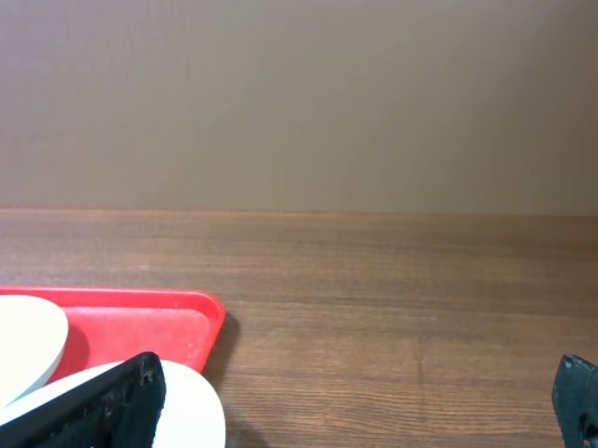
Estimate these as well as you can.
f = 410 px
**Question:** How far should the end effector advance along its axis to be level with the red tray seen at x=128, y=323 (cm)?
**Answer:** The red tray seen at x=128, y=323 is 23.3 cm ahead.

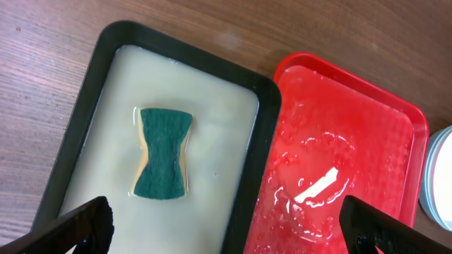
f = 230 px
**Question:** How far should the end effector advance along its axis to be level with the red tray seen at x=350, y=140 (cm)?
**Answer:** The red tray seen at x=350, y=140 is 22.1 cm ahead.

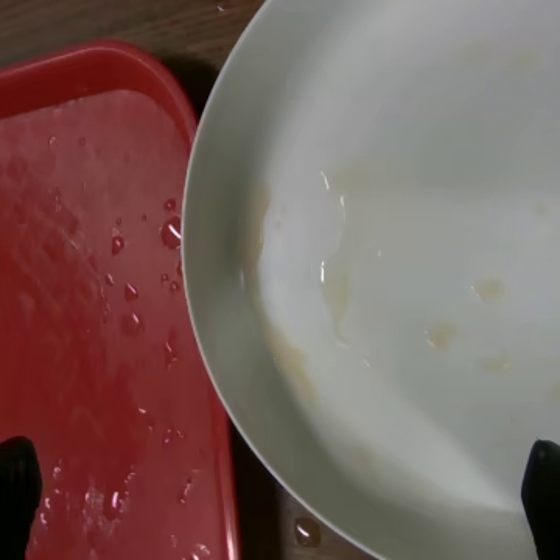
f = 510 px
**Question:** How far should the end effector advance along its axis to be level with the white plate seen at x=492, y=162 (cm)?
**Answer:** The white plate seen at x=492, y=162 is 7.9 cm ahead.

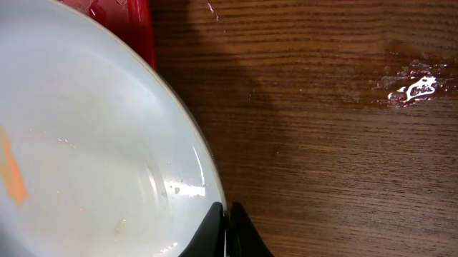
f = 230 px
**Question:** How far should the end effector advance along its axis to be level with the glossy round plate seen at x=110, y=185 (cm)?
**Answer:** The glossy round plate seen at x=110, y=185 is 2.2 cm ahead.

